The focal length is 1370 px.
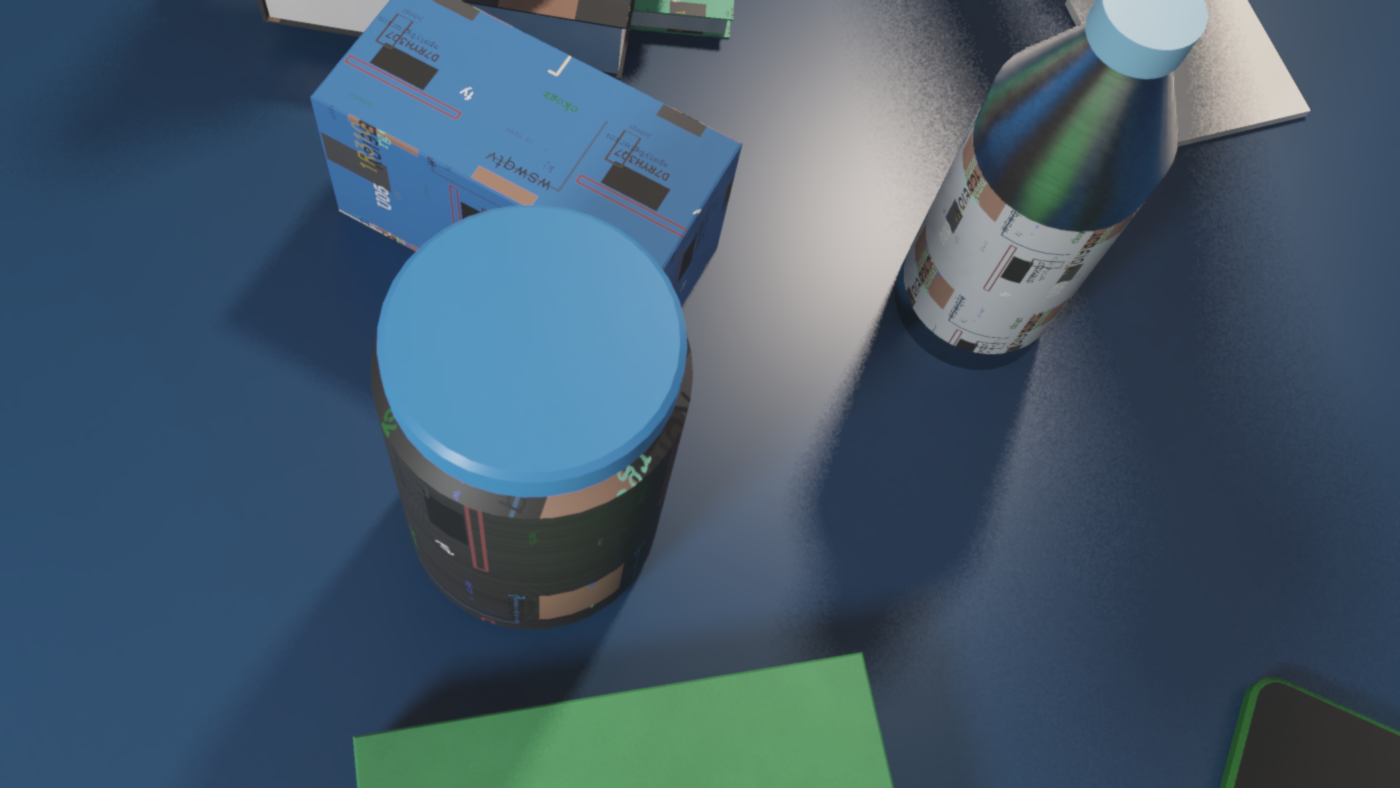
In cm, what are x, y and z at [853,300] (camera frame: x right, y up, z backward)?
(6.0, 3.7, -53.5)

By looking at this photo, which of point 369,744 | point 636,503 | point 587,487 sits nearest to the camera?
point 587,487

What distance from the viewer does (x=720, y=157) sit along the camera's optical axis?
0.466 m

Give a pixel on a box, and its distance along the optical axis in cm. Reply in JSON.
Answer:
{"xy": [513, 137], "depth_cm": 46.0}

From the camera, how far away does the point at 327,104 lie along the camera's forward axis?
458 millimetres

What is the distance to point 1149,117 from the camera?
0.400 metres

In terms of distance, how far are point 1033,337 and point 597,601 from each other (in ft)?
0.628

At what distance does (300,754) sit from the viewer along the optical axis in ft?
1.463

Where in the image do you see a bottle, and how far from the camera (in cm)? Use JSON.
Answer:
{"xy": [1046, 181], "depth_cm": 41.5}

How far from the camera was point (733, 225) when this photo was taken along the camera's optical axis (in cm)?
54.3

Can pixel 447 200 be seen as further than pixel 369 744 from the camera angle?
Yes

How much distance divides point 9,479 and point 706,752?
0.257 m

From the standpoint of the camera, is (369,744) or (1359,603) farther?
(1359,603)

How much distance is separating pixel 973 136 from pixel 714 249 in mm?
125

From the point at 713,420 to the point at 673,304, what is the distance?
15.2 centimetres

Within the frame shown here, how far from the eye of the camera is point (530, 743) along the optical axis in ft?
1.399

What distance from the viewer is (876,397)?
52.0cm

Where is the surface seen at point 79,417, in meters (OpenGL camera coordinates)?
(-0.219, -0.008, -0.483)

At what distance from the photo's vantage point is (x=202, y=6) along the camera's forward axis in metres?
0.557
